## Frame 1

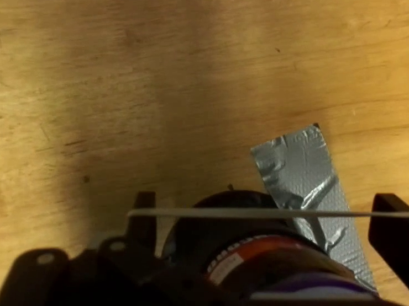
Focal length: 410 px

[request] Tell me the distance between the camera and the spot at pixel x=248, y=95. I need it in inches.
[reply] 10.2
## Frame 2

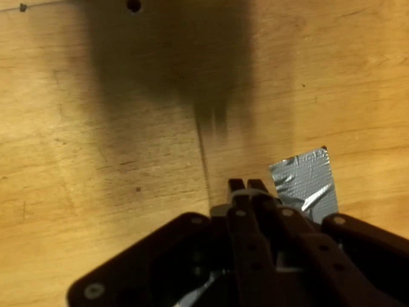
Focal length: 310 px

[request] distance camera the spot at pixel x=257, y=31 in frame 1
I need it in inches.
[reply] 10.2
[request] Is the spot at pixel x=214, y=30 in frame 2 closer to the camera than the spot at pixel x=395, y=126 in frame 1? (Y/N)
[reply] Y.
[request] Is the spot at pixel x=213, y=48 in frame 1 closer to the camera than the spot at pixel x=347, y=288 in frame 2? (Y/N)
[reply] N.
